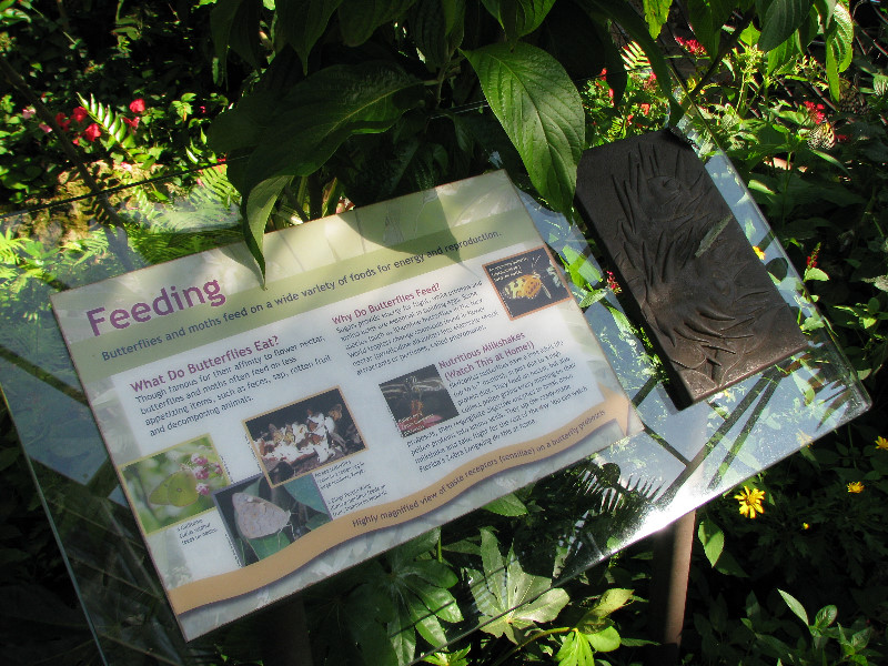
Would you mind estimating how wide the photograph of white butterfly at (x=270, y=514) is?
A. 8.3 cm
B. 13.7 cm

A

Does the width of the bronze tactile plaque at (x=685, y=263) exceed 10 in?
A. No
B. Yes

A

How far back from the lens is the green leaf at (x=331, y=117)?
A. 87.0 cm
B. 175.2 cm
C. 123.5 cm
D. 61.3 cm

A

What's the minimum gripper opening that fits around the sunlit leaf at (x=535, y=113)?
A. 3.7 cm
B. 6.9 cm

B

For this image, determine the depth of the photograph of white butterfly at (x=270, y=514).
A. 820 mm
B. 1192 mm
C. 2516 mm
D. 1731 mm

A

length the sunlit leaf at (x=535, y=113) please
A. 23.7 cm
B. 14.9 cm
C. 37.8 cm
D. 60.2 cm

B

